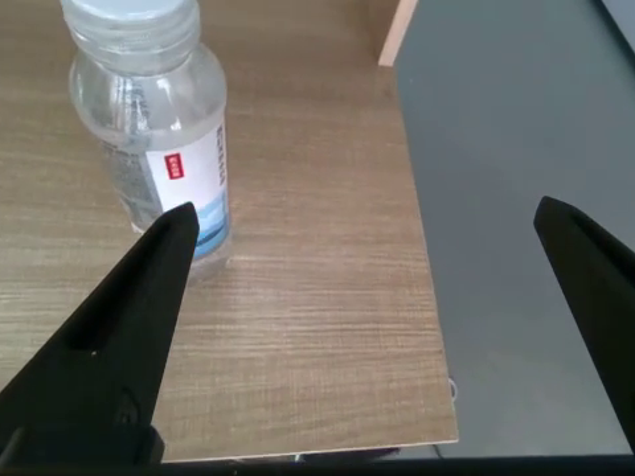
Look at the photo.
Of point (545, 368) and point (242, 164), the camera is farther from point (545, 368).
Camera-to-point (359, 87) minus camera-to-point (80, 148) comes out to 8.4 cm.
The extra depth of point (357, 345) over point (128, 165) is 11.5 cm.
